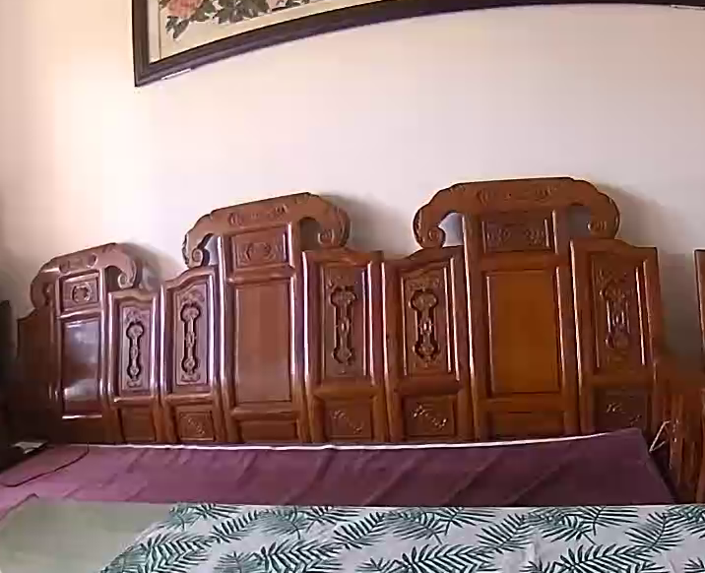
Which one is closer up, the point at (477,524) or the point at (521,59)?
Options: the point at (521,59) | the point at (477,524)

the point at (477,524)

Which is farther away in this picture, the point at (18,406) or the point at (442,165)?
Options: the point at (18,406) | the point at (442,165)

the point at (18,406)

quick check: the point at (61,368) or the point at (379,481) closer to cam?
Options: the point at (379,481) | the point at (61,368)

the point at (379,481)

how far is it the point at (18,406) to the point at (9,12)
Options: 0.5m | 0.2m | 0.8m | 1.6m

1.6m

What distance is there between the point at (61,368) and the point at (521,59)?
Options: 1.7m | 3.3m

1.7m

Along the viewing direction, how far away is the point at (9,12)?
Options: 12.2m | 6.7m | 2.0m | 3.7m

2.0m

